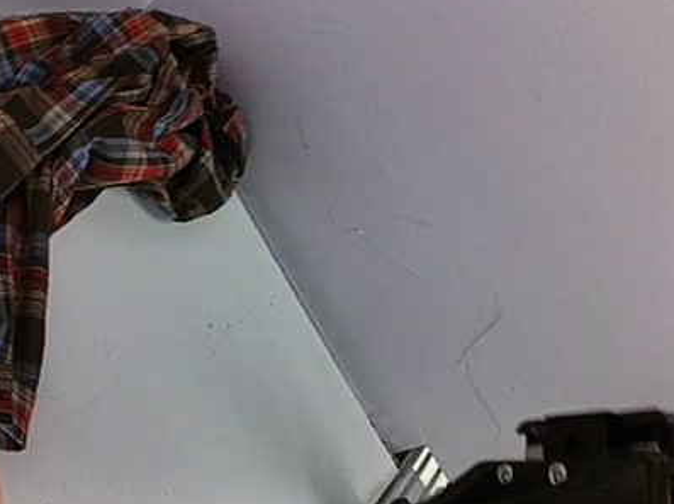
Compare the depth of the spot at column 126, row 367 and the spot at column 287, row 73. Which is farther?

the spot at column 287, row 73

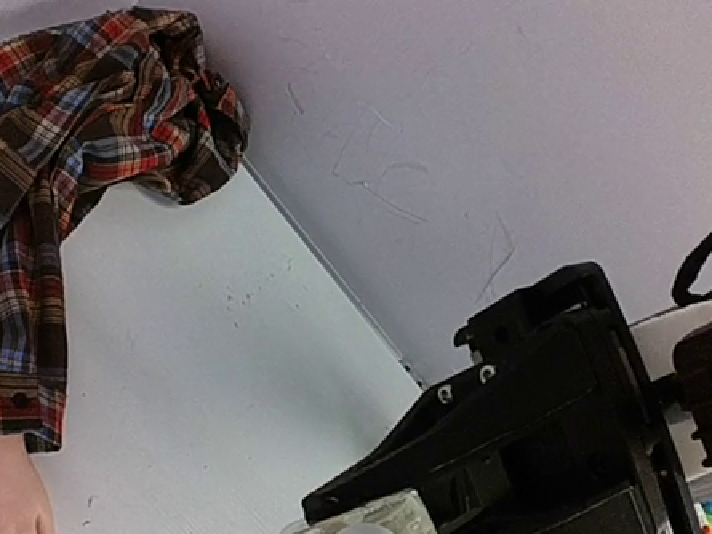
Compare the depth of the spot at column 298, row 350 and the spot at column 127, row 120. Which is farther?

the spot at column 298, row 350

